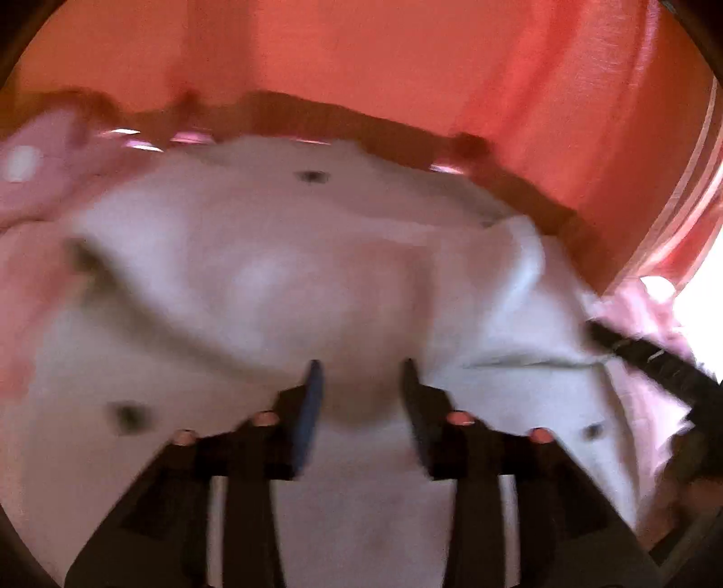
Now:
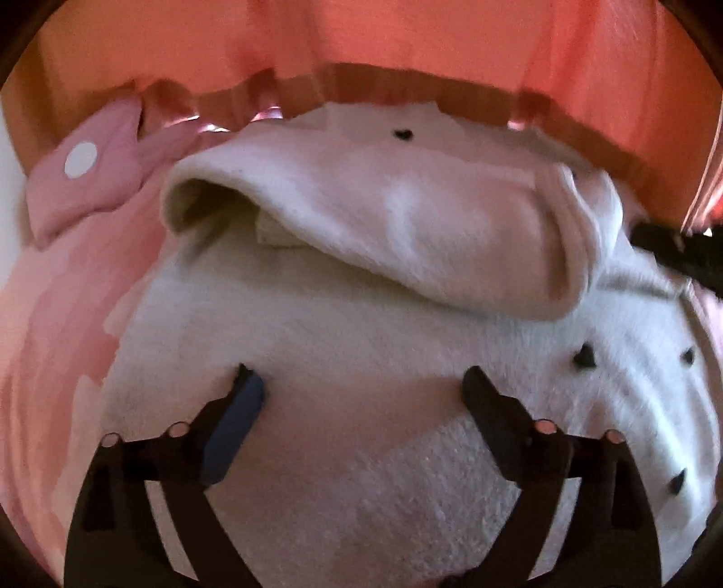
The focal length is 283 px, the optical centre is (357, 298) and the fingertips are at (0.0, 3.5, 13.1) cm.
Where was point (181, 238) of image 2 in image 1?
[78, 280]
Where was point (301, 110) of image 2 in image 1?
[224, 137]
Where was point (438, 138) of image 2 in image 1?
[347, 183]
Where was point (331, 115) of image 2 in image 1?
[243, 150]
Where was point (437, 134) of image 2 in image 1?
[348, 178]
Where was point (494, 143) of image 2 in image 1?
[409, 191]
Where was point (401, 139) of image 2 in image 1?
[306, 183]
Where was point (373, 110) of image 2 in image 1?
[291, 145]
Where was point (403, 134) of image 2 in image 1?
[311, 177]
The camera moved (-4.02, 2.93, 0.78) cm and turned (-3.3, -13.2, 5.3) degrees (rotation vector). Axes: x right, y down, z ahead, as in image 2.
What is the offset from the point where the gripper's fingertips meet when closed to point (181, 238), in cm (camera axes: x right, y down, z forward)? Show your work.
In image 1: (78, 280)
Lens distortion: too large to triangulate
Estimated depth ~ 14.0 cm
Right of the camera ~ -10.3 cm
Down from the camera ~ -3.5 cm
Offset = (right, down, depth) - fingertips = (-10.3, -3.5, 14.0) - (0.0, 3.5, 13.1) = (-10.3, -7.0, 0.9) cm
If I closed now, would that point be between the fingertips? no
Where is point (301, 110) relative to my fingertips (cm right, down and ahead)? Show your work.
In image 1: (224, 137)
Lens distortion: too large to triangulate
Estimated depth ~ 24.9 cm
Right of the camera ~ -5.9 cm
Down from the camera ~ -20.0 cm
Offset = (right, down, depth) - fingertips = (-5.9, -20.0, 24.9) - (0.0, 3.5, 13.1) = (-5.9, -23.5, 11.8) cm
If I closed now, would that point be between the fingertips? no
